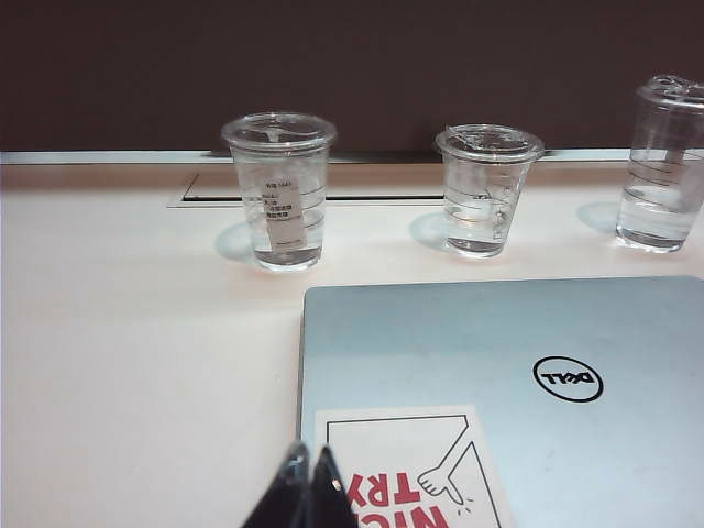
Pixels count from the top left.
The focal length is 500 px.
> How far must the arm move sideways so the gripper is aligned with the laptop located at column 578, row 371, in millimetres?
143 millimetres right.
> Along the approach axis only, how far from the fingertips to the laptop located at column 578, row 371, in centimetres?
17.9 centimetres.
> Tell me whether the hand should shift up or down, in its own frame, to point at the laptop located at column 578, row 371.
Down.
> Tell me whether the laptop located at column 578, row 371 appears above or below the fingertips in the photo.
Above.
